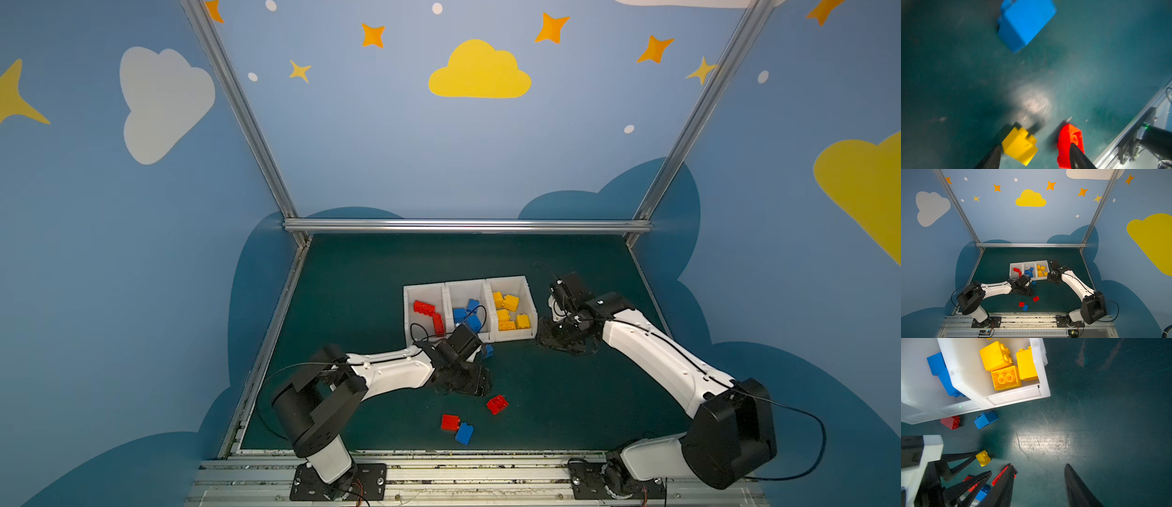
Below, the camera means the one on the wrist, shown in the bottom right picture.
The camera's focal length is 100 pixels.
Straight-line range from the fingertips to the loose blue plastic brick at (986, 419): 5.9 in.
